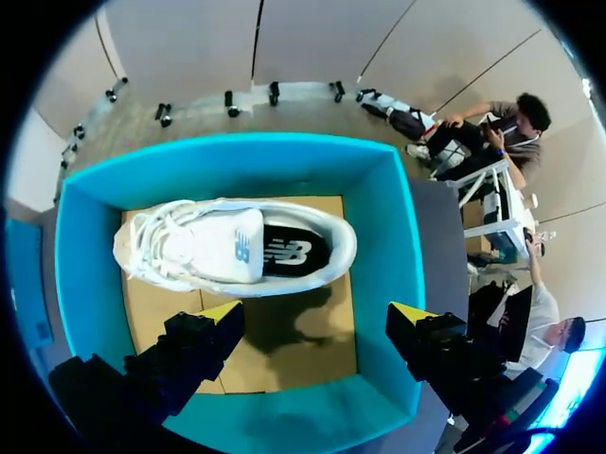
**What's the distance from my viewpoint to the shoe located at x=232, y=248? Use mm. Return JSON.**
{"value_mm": 157}

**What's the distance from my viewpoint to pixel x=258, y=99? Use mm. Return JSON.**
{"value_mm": 1141}

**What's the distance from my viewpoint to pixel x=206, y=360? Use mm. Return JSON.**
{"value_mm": 64}

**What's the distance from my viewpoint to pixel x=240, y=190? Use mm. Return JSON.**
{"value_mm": 225}

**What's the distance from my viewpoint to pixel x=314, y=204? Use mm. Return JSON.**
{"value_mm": 281}

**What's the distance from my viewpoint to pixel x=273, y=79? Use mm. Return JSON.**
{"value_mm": 1037}

